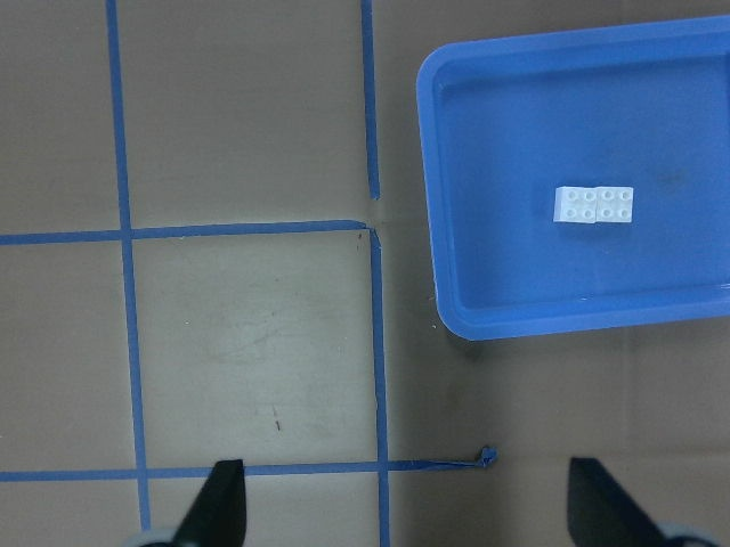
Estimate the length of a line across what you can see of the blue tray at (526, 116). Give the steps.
True span ≈ 26.5 cm
Edges: (570, 32), (599, 327)
Span in the image = √((599 - 570)² + (327 - 32)²) = 296 px
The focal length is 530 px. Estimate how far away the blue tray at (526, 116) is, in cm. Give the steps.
Depth = focal length · true span / span in the image = 530 · 26.5 / 296 = 47.4 cm
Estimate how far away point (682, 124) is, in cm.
49.7
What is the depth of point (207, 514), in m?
0.115
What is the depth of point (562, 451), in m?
0.522
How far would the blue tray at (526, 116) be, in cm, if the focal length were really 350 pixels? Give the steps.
Depth = focal length · true span / span in the image = 350 · 26.5 / 296 = 31.3 cm
